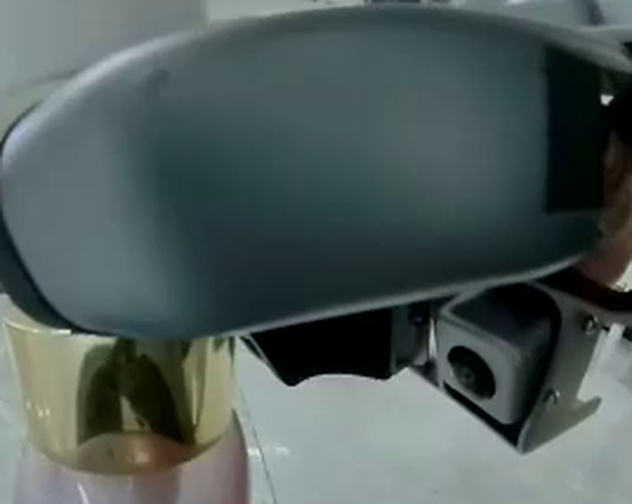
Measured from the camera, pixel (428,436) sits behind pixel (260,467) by 13.1 cm.
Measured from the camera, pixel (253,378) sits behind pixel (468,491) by 11.9 cm.
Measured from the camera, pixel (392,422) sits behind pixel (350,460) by 9.7 cm.
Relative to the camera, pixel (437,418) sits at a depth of 47.1 cm.
